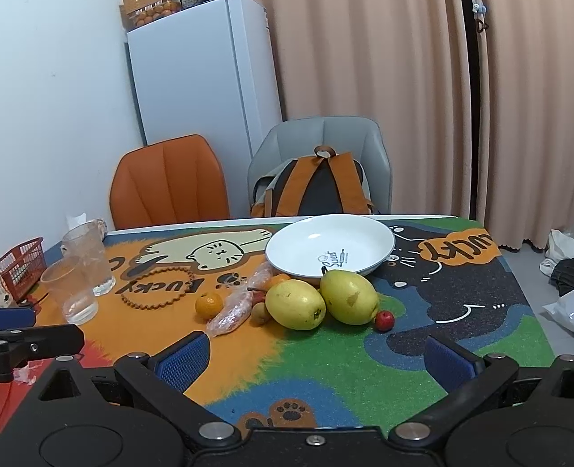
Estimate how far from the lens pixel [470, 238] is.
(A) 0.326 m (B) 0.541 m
B
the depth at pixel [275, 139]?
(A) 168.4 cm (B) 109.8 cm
B
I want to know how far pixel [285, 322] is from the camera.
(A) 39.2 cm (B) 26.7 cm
A
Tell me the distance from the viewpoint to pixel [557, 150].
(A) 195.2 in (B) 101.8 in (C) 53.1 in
C
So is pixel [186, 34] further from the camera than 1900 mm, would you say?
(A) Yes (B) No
B
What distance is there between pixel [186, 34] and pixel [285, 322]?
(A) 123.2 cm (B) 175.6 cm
A
